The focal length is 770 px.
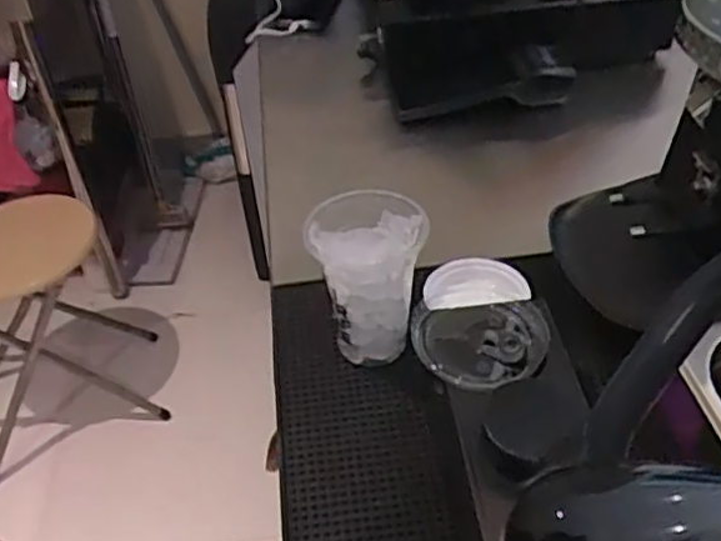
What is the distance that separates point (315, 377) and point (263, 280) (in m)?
1.02

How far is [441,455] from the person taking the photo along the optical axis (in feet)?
2.50

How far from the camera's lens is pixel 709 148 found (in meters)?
0.60

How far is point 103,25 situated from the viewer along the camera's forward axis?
1.73m

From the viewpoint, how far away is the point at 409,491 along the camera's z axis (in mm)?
796

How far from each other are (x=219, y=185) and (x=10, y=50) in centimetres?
94.7

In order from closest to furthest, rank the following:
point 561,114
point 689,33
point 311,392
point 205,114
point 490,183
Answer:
1. point 689,33
2. point 311,392
3. point 561,114
4. point 490,183
5. point 205,114

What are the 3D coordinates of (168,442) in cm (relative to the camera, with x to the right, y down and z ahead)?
(-40.7, 36.4, 163.0)

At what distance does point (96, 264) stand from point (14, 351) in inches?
10.67

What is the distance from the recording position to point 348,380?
76.0 centimetres

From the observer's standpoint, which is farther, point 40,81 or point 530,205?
point 40,81

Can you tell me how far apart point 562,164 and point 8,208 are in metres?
1.17

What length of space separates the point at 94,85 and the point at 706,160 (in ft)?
5.84

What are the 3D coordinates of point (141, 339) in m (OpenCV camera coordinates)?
(-0.516, 0.162, 1.819)

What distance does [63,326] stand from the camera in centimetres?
180.1

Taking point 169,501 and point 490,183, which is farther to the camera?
point 169,501

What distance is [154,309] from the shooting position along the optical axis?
6.220 ft

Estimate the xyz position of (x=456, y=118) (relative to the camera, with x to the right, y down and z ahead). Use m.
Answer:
(0.127, -0.201, 1.011)

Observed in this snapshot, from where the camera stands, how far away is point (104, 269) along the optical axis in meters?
1.89

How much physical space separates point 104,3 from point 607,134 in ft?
3.67

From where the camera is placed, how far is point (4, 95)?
150.6cm

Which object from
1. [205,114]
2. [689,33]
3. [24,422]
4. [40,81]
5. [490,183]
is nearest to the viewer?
[689,33]

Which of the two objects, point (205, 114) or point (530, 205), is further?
point (205, 114)
